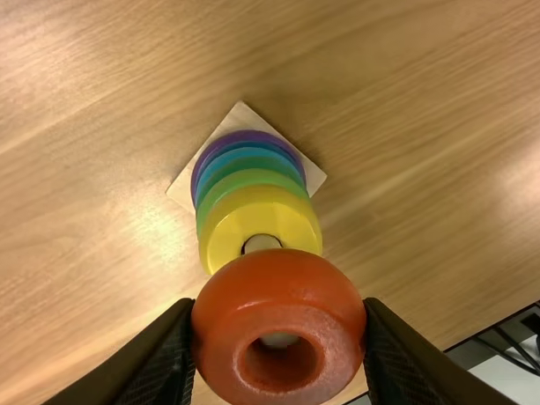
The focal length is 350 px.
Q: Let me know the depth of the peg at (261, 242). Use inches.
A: 4.8 in, roughly.
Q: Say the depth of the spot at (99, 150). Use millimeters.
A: It's about 247 mm away.
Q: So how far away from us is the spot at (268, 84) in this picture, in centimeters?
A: Looks like 24.9 cm.
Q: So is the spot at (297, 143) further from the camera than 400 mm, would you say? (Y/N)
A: N.
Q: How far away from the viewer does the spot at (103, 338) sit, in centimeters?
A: 28.5 cm from the camera.
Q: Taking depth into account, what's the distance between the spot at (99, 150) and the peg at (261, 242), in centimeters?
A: Looks like 17.9 cm.
